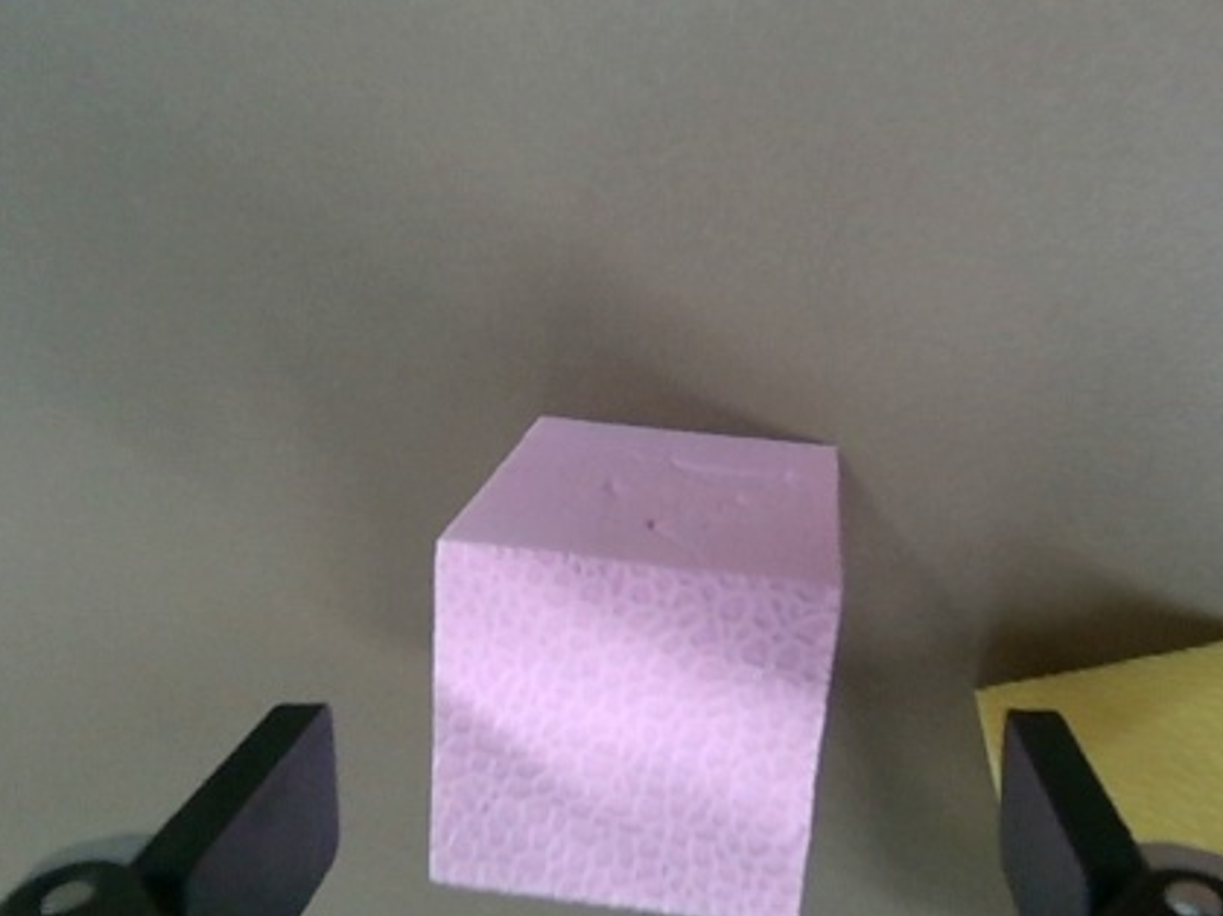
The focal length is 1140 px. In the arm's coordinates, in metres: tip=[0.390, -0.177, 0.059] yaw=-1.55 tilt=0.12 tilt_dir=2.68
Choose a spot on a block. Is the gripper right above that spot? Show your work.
Block: pixel (634, 625)
Going straight down, the gripper lands at: (671, 753)
Error right in the picture ≈ -0.005 m
Error up in the picture ≈ 0.021 m
Picture right, in the arm's axes = (cos(yaw), sin(yaw)) = (cos(-1.55), sin(-1.55)) = (0.021, -1.000)
Picture up, in the arm's axes = (-sin(yaw), cos(yaw)) = (1.000, 0.021)
Move = error right × picture right + error up × picture up = -0.005 × (0.021, -1.000) + 0.021 × (1.000, 0.021) = (0.021, 0.005) m
Goal = tip + move = (0.390, -0.177) + (0.021, 0.005) = (0.411, -0.172) m
Length of the move = √(0.021² + 0.005²) = 0.022 m
Lined up (within 0.02 m)? 0.022 ≥ 0.02, so no
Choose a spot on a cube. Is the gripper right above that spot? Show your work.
Cube: pixel (1218, 754)
Going straight down, the gripper lands at: (671, 753)
Error right in the picture ≈ 0.091 m
Error up in the picture ≈ -0.016 m
Picture right, in the arm's axes = (cos(yaw), sin(yaw)) = (cos(-1.55), sin(-1.55)) = (0.021, -1.000)
Picture up, in the arm's axes = (-sin(yaw), cos(yaw)) = (1.000, 0.021)
Move = error right × picture right + error up × picture up = 0.091 × (0.021, -1.000) + (-0.016) × (1.000, 0.021) = (-0.014, -0.091) m
Goal = tip + move = (0.390, -0.177) + (-0.014, -0.091) = (0.376, -0.268) m
Length of the move = √((-0.014)² + (-0.091)²) = 0.092 m
Lined up (within 0.02 m)? 0.092 ≥ 0.02, so no
